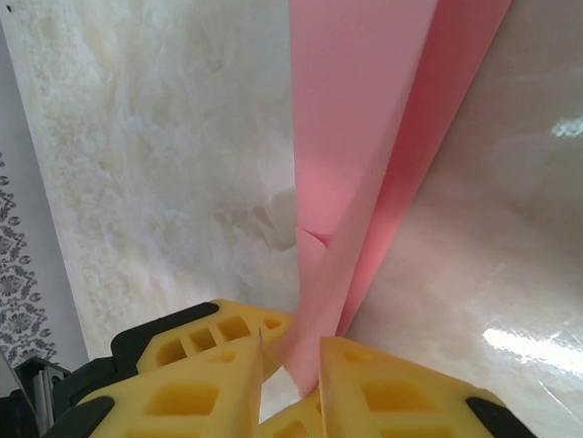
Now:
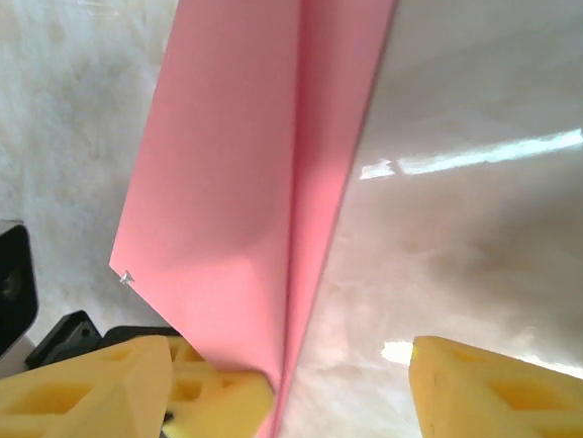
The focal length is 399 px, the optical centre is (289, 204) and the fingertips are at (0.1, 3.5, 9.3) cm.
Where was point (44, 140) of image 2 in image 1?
[149, 43]
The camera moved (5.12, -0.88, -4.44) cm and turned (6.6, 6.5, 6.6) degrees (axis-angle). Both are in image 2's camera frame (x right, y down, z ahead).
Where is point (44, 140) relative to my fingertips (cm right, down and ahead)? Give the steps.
In image 1: (149, 43)
Lens distortion: small
Without the rotation = (149, 43) rotated by (-6.6, -6.5, -6.6) degrees = (87, 107)
Shift in x = 87 - 44 = 43 px
Pixels from centre = 87 - 289 = -202 px
Depth = (focal length * move right - pixels from centre * move ahead) / shift = (399 * 5.12 - (-202) * (-4.44)) / 43 = (2042.88 - 896.88) / 43 = 1146 / 43 = 26.7 cm
Right of the camera = (x - centre x) * depth / focal length = (44 - 289) * 26.7 / 399 = -16.4 cm
Down from the camera = (y - centre y) * depth / focal length = (140 - 204) * 26.7 / 399 = -4.3 cm
Offset = (right, down, depth) - fingertips = (-16.4, -4.3, 26.7) - (0.1, 3.5, 9.3) = (-16.5, -7.8, 17.4) cm
Would closing now pinch that exact spot? no
